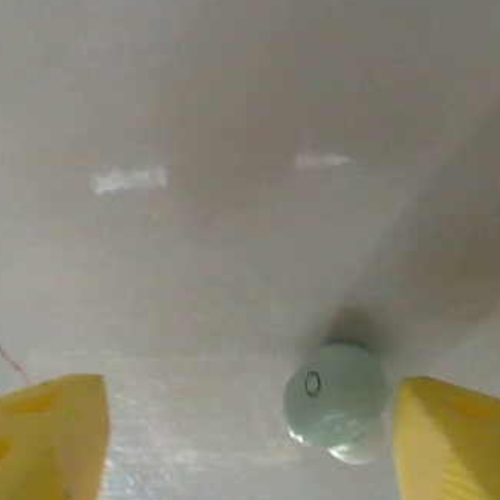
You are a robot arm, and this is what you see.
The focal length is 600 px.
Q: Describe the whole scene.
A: A rounded, glossy pale green object with a small dark oval mark sits on a shiny greyish surface, near the right-hand gripper finger. Yellow gripper fingers reach in from the lower left and lower right corners. Bright reflections show on the surface, and a soft shadow stretches from the object toward the upper right.
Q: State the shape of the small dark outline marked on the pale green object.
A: An oval ring
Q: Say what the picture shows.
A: It shows a smooth, rounded pale green object on a glossy grey surface, between two yellow gripper fingers.
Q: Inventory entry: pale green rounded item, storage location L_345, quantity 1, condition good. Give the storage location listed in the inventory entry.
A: L_345
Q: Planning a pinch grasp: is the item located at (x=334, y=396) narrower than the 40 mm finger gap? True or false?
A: True
